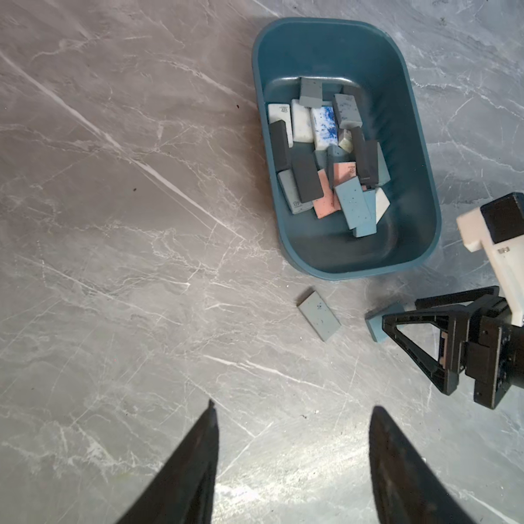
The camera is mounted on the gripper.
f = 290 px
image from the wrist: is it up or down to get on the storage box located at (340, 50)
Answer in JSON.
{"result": "up"}
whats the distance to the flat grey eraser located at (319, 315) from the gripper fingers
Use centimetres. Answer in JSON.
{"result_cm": 20.9}
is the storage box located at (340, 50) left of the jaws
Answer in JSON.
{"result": false}
